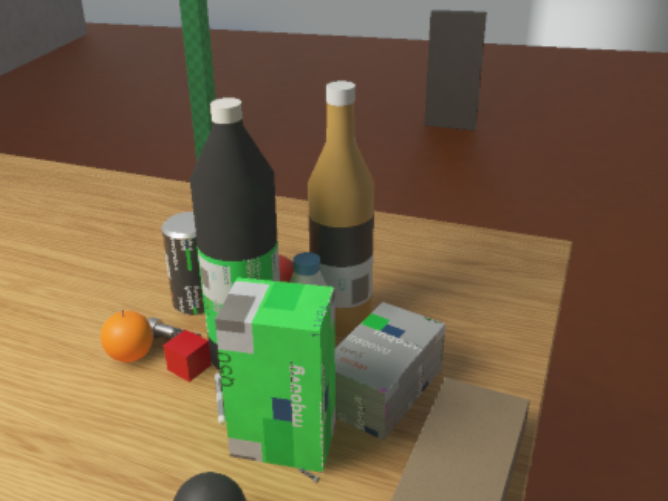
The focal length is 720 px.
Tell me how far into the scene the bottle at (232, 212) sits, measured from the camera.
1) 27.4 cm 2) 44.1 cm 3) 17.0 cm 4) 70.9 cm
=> 4
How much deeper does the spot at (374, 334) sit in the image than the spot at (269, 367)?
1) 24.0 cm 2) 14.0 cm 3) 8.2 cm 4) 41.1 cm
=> 2
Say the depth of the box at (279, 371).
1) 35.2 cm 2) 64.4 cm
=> 2
